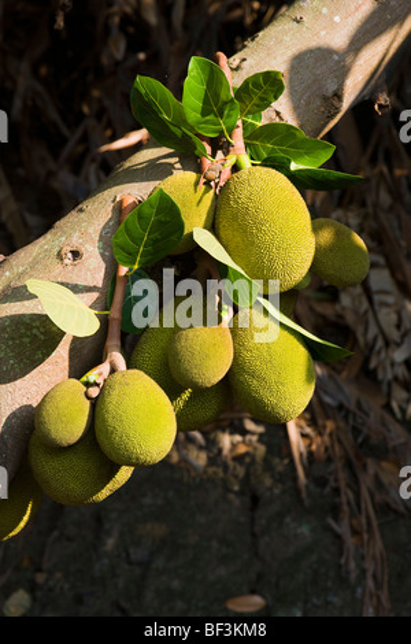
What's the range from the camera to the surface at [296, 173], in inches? Estimated at 76.0 in.
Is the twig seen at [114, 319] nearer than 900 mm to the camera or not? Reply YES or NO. NO
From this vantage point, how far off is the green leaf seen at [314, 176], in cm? Its depth is about 193.2 cm.
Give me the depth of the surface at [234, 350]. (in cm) About 182.3 cm.
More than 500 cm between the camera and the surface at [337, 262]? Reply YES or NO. NO
